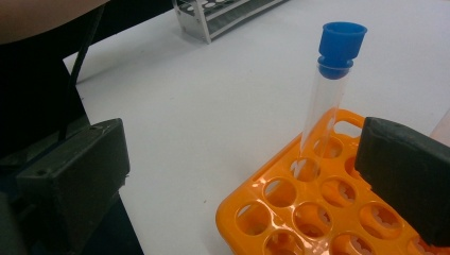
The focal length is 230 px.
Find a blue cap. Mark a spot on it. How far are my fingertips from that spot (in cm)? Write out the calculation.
Where the fingertips would meet: at (242, 145), depth: about 11.2 cm
Blue cap: at (343, 34), depth: about 8.7 cm
Forward = object depth - fingertip depth = 8.7 - 11.2 = -2.5 cm
Right of the fingertips: about 3.6 cm
Down from the fingertips: about -4.4 cm
Distance = sqrt(forward^2 + right^2 + down^2) = sqrt((-2.5)^2 + 3.6^2 + (-4.4)^2) = 6.2 cm
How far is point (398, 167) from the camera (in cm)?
6.9
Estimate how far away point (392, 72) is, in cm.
25.2
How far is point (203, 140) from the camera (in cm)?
24.3
